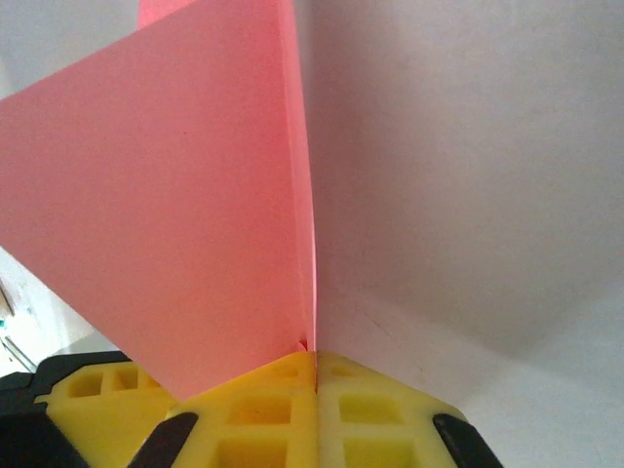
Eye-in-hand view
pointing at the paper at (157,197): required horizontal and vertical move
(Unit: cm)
left: 4.2, up: 3.5

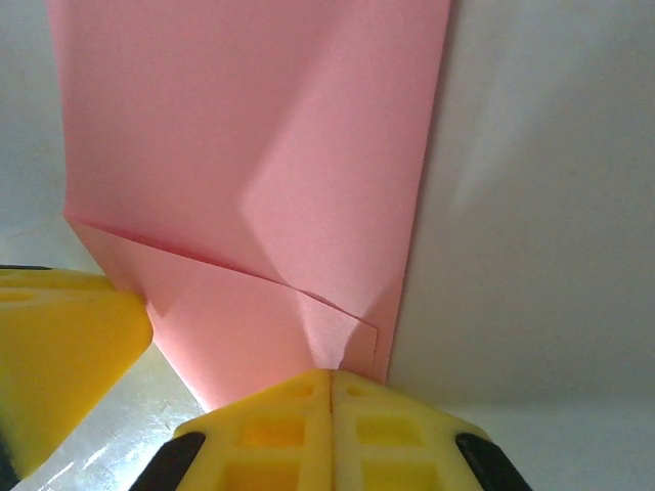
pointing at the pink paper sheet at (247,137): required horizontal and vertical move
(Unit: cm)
left: 1.7, up: 5.6

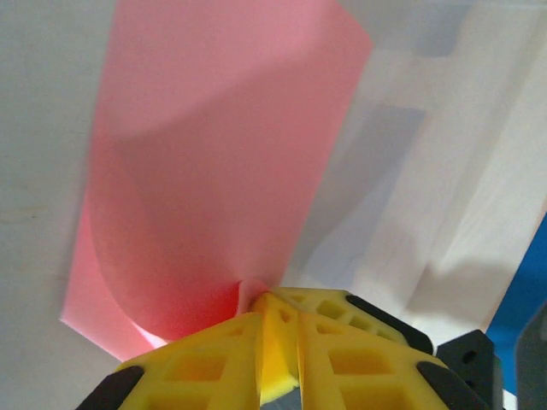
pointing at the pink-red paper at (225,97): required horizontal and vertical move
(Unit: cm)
left: 1.5, up: 5.9

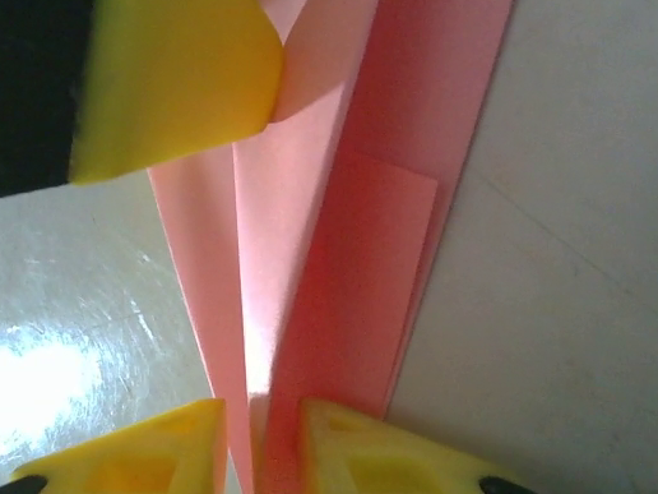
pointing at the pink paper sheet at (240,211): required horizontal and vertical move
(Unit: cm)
left: 0.5, up: 3.3

